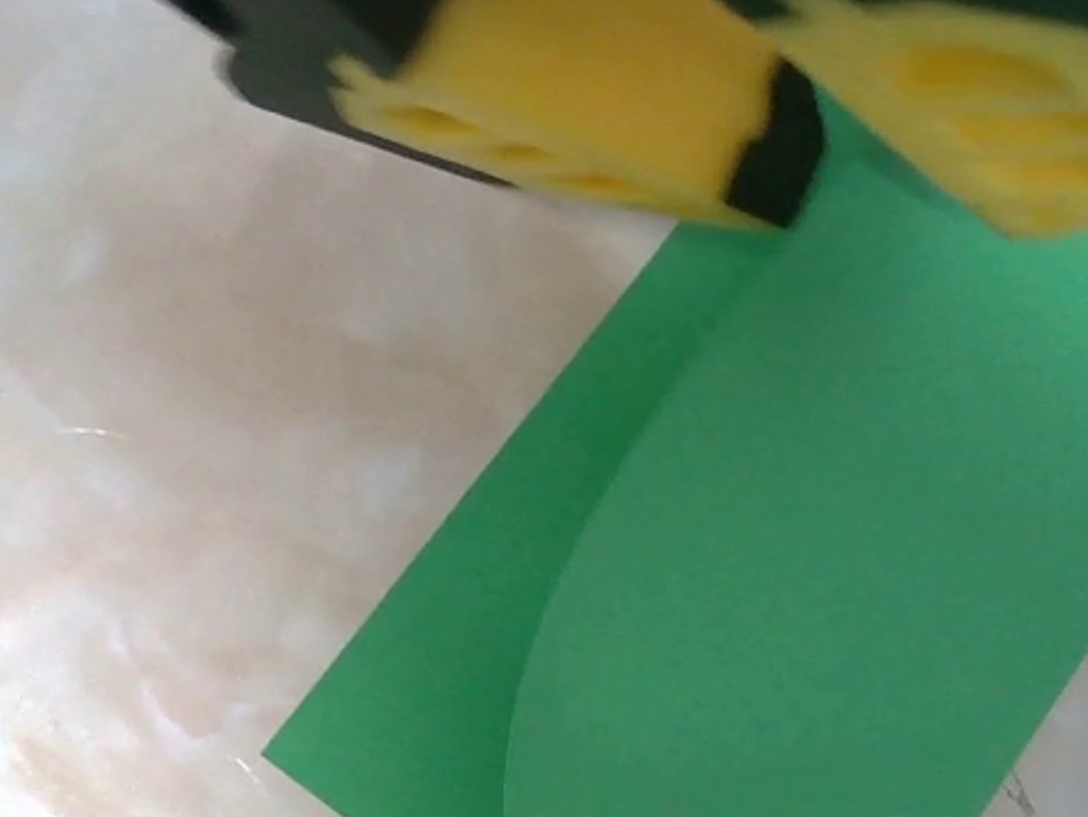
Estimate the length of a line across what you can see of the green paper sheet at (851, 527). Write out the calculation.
True size ≈ 9.6 cm
Edge pixels: (592, 337), (1063, 683)
Size in the image = sqrt((1063 - 592)^2 + (683 - 337)^2) = 584 px
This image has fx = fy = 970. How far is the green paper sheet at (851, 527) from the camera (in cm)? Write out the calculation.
Depth = focal length * true size / size in the image = 970 * 9.6 / 584 = 15.9 cm
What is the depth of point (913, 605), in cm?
15.4
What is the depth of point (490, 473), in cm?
14.9
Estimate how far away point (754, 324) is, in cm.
15.5
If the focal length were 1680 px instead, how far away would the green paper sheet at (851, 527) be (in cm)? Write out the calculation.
Depth = focal length * true size / size in the image = 1680 * 9.6 / 584 = 27.6 cm
